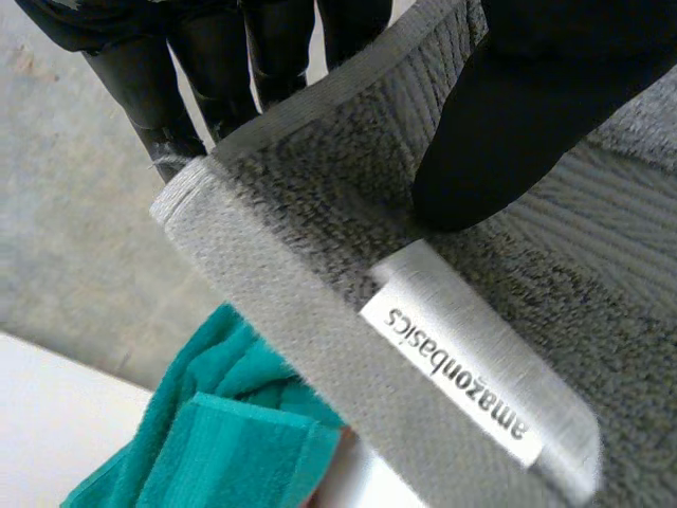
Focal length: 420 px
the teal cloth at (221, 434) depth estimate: 9.3 inches
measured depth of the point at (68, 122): 20.1 inches
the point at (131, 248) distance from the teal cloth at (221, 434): 16.2 inches
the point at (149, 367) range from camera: 24.2 inches
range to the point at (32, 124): 19.8 inches
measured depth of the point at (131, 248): 22.3 inches
